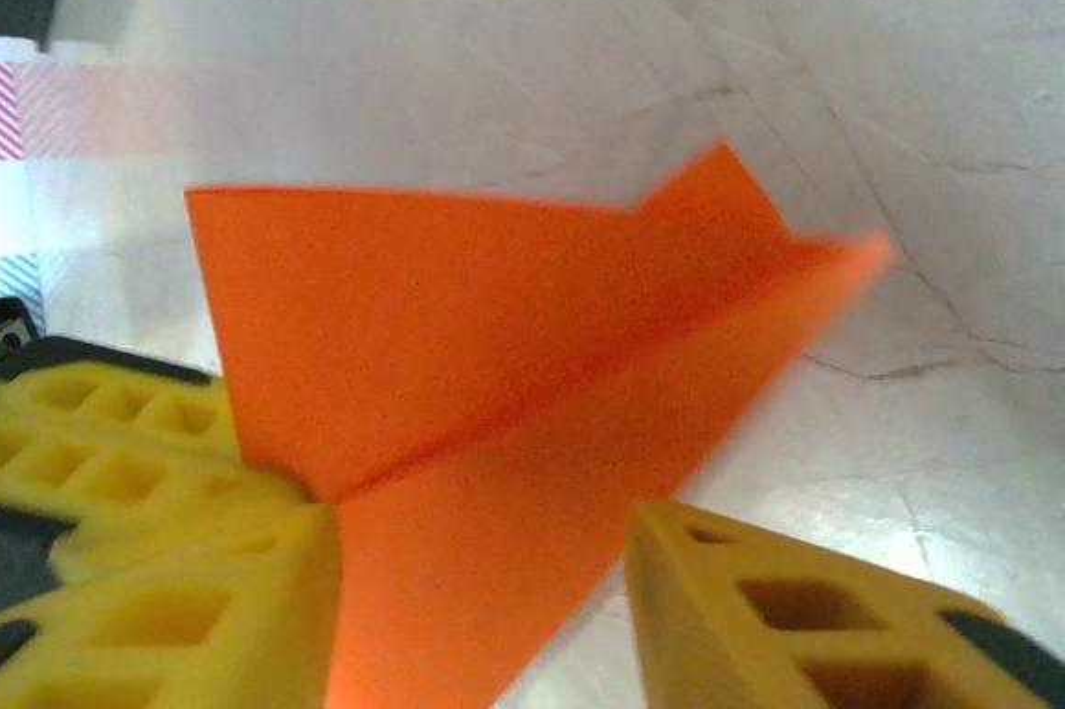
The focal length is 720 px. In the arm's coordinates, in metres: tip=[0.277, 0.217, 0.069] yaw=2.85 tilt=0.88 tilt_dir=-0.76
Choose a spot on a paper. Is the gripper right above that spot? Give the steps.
Paper: pixel (480, 373)
Spot straight below the gripper: (561, 506)
Error right in the picture ≈ -0.009 m
Error up in the picture ≈ 0.019 m
Picture right, in the arm's axes = (cos(yaw), sin(yaw)) = (cos(2.85), sin(2.85)) = (-0.958, 0.287)
Picture up, in the arm's axes = (-sin(yaw), cos(yaw)) = (-0.287, -0.958)
Move = error right × picture right + error up × picture up = -0.009 × (-0.958, 0.287) + 0.019 × (-0.287, -0.958) = (0.003, -0.021) m
Target = tip + move = (0.277, 0.217) + (0.003, -0.021) = (0.280, 0.196) m
Length of the move = √(0.003² + (-0.021)²) = 0.021 m
Lined up (within 0.02 m)? 0.021 ≥ 0.02, so no
